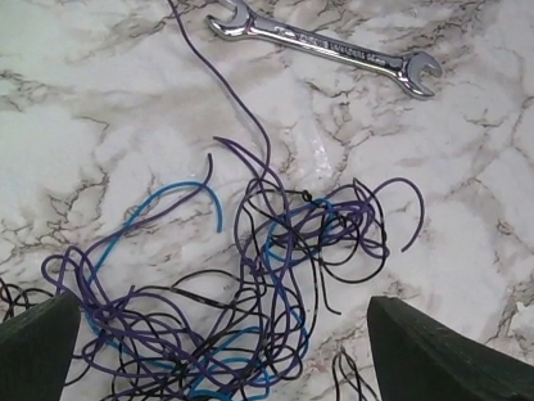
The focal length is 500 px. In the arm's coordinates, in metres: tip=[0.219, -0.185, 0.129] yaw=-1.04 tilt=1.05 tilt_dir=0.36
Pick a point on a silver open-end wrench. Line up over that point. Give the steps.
Silver open-end wrench: pixel (327, 49)
Spot straight below the gripper: (170, 316)
Offset right in the image ≈ 0.089 m
Offset up in the image ≈ 0.157 m
Image right, in the arm's axes = (cos(yaw), sin(yaw)) = (cos(-1.04), sin(-1.04)) = (0.506, -0.862)
Image up, in the arm's axes = (-sin(yaw), cos(yaw)) = (0.862, 0.506)
Move = offset right × image right + offset up × image up = 0.089 × (0.506, -0.862) + 0.157 × (0.862, 0.506) = (0.180, 0.003) m
New position = tip + move = (0.219, -0.185) + (0.180, 0.003) = (0.399, -0.182) m
Length of the move = √(0.180² + 0.003²) = 0.180 m
Lined up already (within 0.02 m)? 0.180 ≥ 0.02, so no
